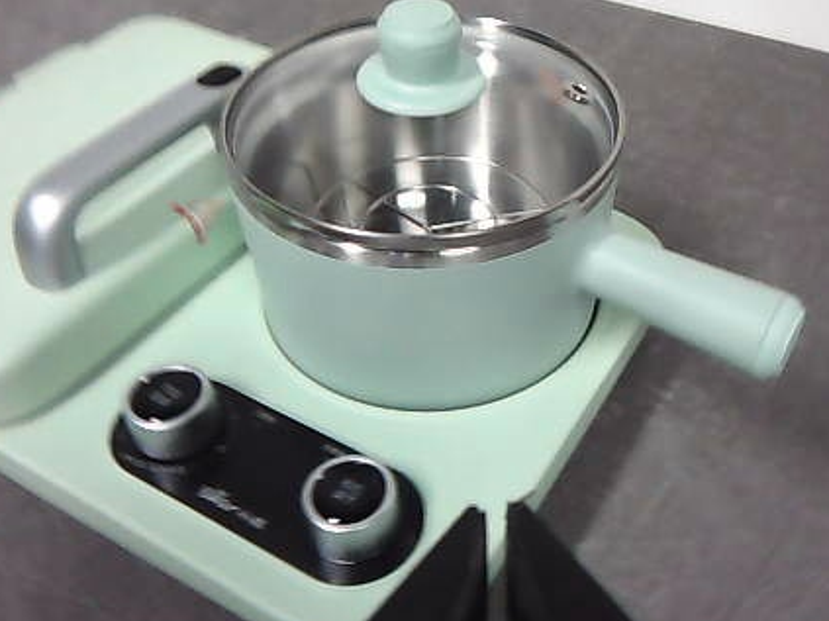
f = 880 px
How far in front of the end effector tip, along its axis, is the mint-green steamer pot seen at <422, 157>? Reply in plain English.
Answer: The forward distance from the fingertips along the gripper's axis to the mint-green steamer pot seen at <422, 157> is 297 millimeters.
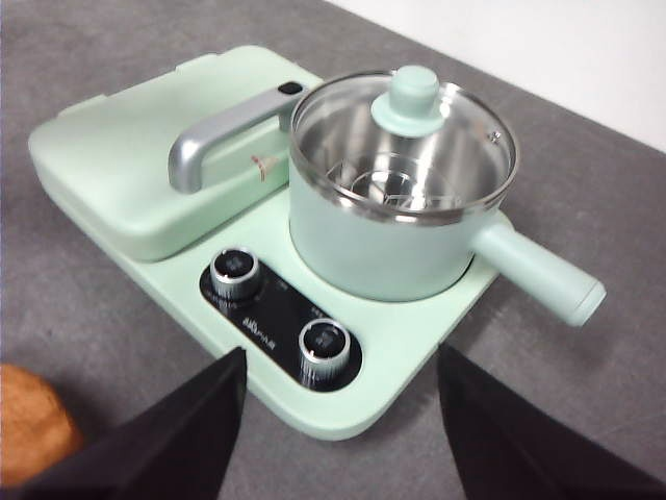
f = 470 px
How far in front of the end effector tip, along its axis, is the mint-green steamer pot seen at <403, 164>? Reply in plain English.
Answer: The forward distance from the fingertips along the gripper's axis to the mint-green steamer pot seen at <403, 164> is 278 millimeters.
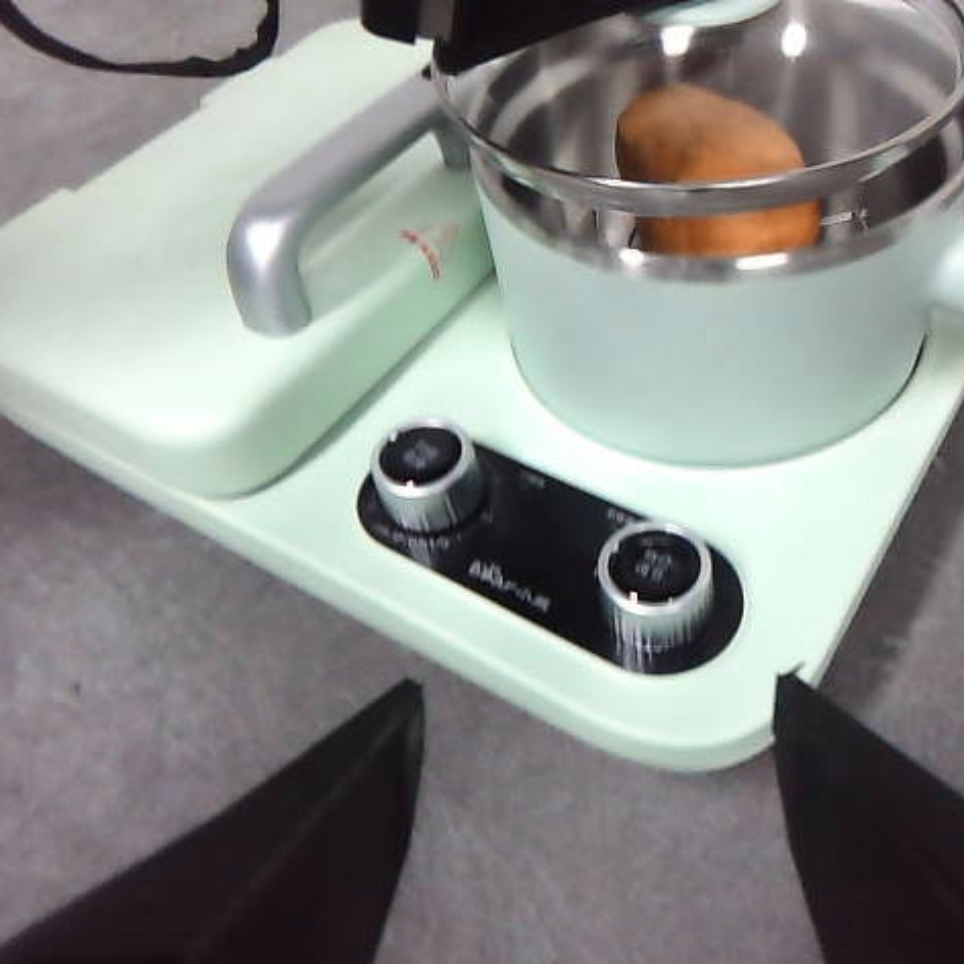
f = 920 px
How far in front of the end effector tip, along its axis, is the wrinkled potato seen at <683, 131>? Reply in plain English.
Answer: The forward distance from the fingertips along the gripper's axis to the wrinkled potato seen at <683, 131> is 205 millimeters.
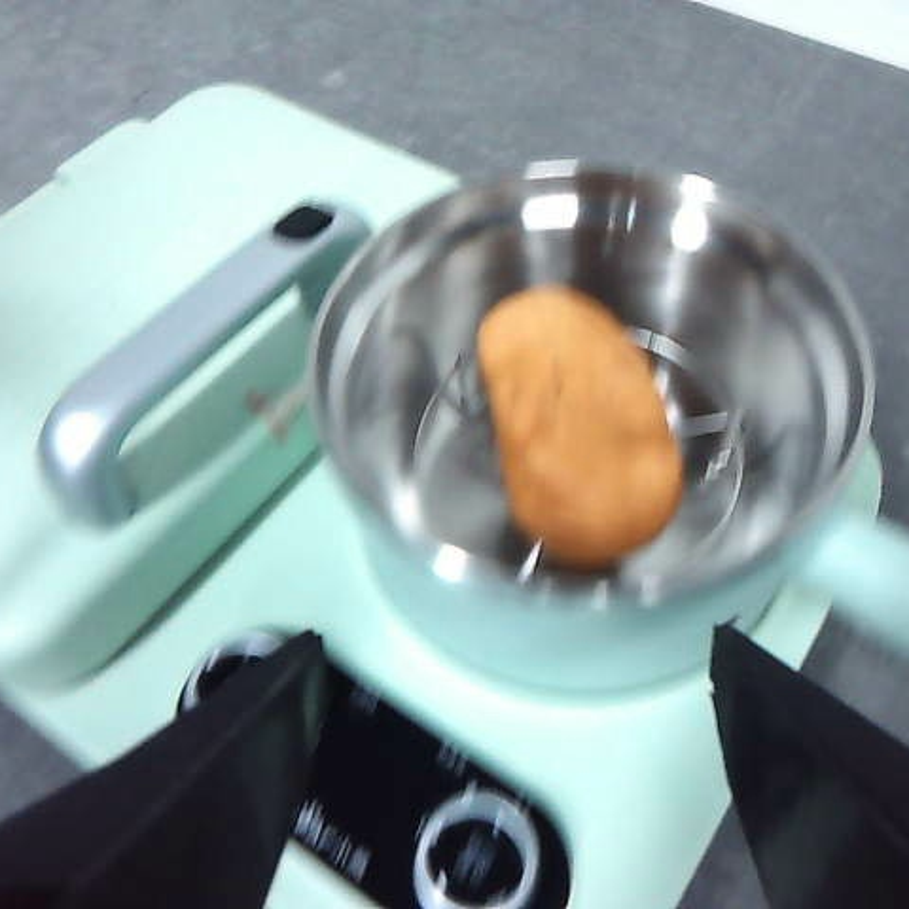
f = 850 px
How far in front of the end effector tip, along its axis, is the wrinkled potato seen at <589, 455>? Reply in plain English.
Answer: The forward distance from the fingertips along the gripper's axis to the wrinkled potato seen at <589, 455> is 107 millimeters.
